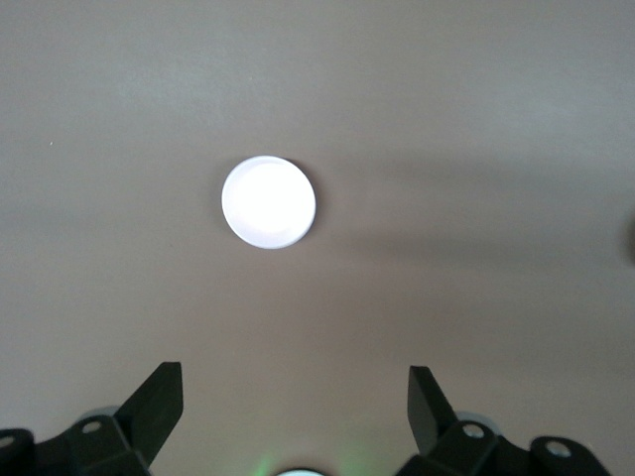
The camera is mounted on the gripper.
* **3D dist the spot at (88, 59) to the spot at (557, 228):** 66.1 cm
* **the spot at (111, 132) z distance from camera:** 50.7 cm
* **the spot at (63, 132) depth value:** 50.7 cm
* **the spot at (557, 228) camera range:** 53.4 cm
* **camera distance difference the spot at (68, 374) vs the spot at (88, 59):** 13.3 cm
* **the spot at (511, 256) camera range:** 54.7 cm
